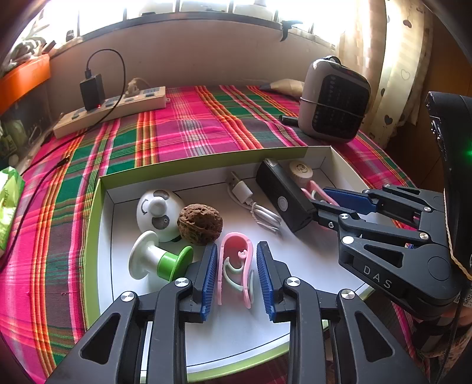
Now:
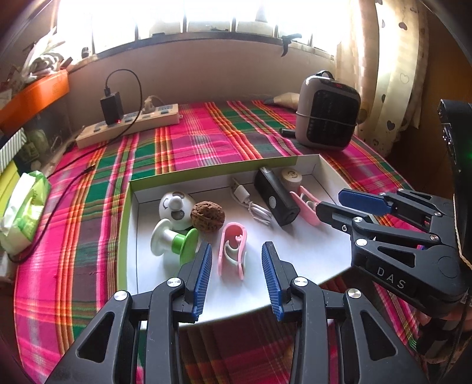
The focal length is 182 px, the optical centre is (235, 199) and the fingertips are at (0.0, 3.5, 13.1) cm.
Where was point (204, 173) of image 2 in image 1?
[194, 165]
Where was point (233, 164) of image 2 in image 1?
[229, 154]
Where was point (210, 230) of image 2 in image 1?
[203, 243]
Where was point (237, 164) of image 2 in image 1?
[235, 154]
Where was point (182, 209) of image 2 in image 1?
[166, 214]
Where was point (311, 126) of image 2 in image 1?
[317, 114]
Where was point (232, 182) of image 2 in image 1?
[230, 177]
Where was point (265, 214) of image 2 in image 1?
[273, 219]
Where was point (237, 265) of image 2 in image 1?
[242, 291]
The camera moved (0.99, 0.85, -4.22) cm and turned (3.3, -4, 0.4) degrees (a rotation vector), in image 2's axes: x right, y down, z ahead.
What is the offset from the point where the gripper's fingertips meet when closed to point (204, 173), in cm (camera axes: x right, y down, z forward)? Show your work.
Match in image 1: (194, 165)
Lens distortion: small
With the camera's turn undone = (194, 165) rotated by (-3.3, 4, -0.4) degrees = (207, 176)
Disparity in x = 207 - 204 = 3 px, too small to triangulate
Depth ≈ 19.1 cm
Right of the camera = (x - centre x) · depth / focal length = (204 - 235) · 19.1 / 182 = -3.3 cm
Down from the camera = (y - centre y) · depth / focal length = (173 - 199) · 19.1 / 182 = -2.7 cm
Offset = (right, down, depth) - fingertips = (-3.3, -2.7, 19.1) - (0.0, 3.5, 13.1) = (-3.3, -6.2, 6.0) cm
Would the fingertips close on that exact spot? no
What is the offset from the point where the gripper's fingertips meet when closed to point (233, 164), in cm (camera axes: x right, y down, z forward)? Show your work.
Match in image 1: (229, 154)
Lens distortion: small
With the camera's turn undone = (229, 154) rotated by (-3.3, 4, -0.4) degrees = (241, 165)
Disparity in x = 241 - 233 = 8 px, too small to triangulate
Depth ≈ 19.5 cm
Right of the camera = (x - centre x) · depth / focal length = (233 - 235) · 19.5 / 182 = -0.2 cm
Down from the camera = (y - centre y) · depth / focal length = (164 - 199) · 19.5 / 182 = -3.8 cm
Offset = (right, down, depth) - fingertips = (-0.2, -3.8, 19.5) - (0.0, 3.5, 13.1) = (-0.2, -7.3, 6.4) cm
Would the fingertips close on that exact spot? no
